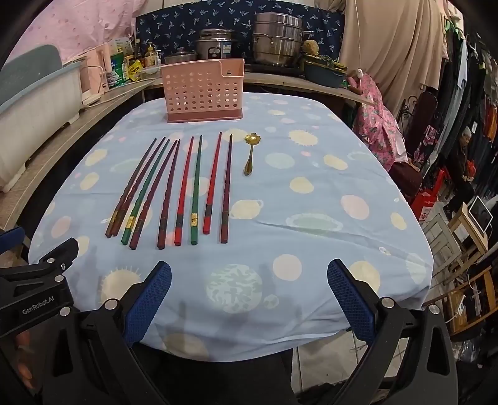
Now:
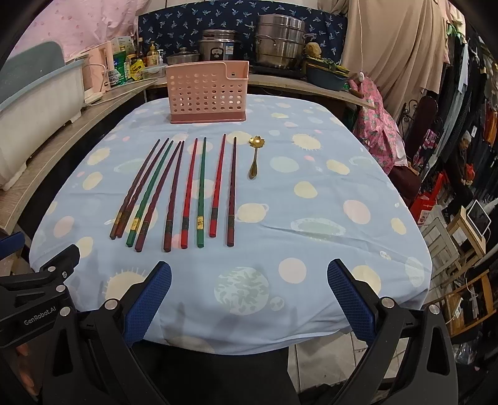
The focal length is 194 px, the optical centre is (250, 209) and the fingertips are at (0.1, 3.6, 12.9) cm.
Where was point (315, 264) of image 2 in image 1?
[311, 260]
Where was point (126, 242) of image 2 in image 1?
[121, 240]
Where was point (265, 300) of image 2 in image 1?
[258, 298]
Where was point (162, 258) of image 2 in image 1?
[159, 257]
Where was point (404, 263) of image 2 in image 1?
[405, 259]
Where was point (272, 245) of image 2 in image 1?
[267, 241]
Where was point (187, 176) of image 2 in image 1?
[182, 174]
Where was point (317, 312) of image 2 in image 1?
[314, 309]
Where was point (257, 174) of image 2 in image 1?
[253, 171]
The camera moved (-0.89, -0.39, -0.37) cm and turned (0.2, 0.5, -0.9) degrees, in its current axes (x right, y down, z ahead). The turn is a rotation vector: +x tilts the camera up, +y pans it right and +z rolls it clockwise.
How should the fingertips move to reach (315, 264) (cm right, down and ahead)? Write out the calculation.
In image 1: (311, 260)
Lens distortion: small
Corrected for the turn = (311, 260) rotated by (-0.2, -0.5, 0.9) degrees = (308, 262)
Parallax in x = 308 − 315 = -7 px, too small to triangulate
Estimated depth ≈ 19.7 cm
Right of the camera ≈ 7.1 cm
Down from the camera ≈ 6.0 cm
Offset = (right, down, depth) − fingertips = (7.1, 6.0, 19.7) − (0.1, 3.6, 12.9) = (7.0, 2.4, 6.8) cm
Is that point where the fingertips would close? no
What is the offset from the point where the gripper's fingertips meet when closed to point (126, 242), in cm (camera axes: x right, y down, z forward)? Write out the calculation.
In image 1: (121, 240)
Lens distortion: too large to triangulate
Estimated depth ≈ 19.3 cm
Right of the camera ≈ -14.7 cm
Down from the camera ≈ 4.0 cm
Offset = (right, down, depth) − fingertips = (-14.7, 4.0, 19.3) − (0.1, 3.6, 12.9) = (-14.8, 0.4, 6.4) cm
Is that point where the fingertips would close? no
